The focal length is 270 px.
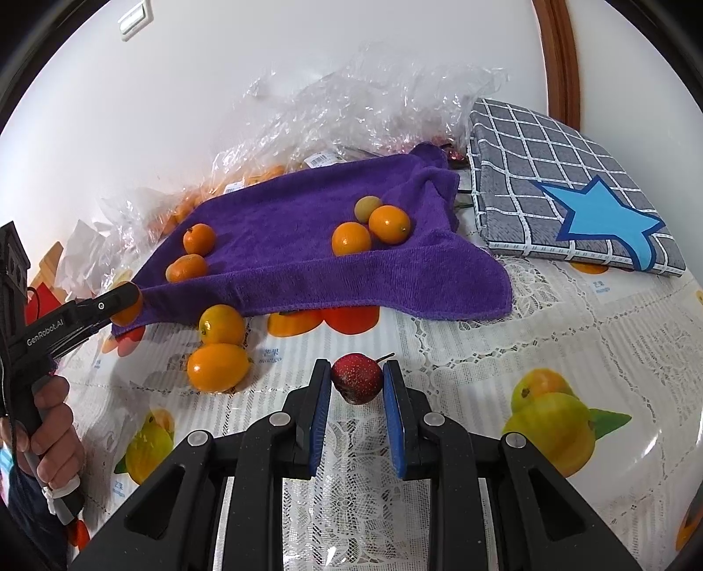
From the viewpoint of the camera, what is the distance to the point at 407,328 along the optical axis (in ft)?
0.54

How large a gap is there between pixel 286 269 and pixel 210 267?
5.88 inches

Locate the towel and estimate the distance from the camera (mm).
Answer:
(308, 246), 247 mm

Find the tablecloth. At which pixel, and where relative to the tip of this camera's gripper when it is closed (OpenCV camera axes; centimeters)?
(483, 352), offset (7.1, -0.7, 0.9)

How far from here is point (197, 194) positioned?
0.44 m

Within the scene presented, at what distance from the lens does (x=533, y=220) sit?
179 mm

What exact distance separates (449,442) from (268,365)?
0.13m

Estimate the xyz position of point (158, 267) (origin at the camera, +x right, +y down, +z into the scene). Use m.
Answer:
(-0.243, -0.039, 0.270)

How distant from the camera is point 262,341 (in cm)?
18.2

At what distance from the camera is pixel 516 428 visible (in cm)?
10.5

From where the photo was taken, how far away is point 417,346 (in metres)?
0.15

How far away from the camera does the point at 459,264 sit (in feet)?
0.49

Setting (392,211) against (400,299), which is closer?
(400,299)

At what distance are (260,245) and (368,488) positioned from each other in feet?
0.80

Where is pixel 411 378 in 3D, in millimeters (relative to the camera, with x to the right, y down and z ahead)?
(30, 43, 138)

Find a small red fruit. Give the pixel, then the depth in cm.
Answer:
[356, 378], 11.3 cm

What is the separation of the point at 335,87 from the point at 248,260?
323 mm

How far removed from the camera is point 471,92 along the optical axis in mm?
250

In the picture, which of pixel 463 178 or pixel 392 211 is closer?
pixel 392 211

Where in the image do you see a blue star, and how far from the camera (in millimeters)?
[571,193], 199 millimeters

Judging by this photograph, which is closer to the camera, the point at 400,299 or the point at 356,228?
the point at 400,299
